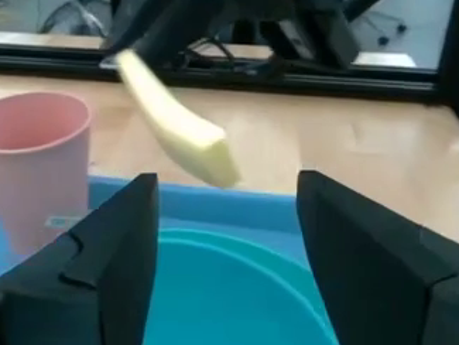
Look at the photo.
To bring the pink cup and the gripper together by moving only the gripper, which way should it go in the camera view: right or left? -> left
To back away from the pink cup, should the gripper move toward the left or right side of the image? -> right
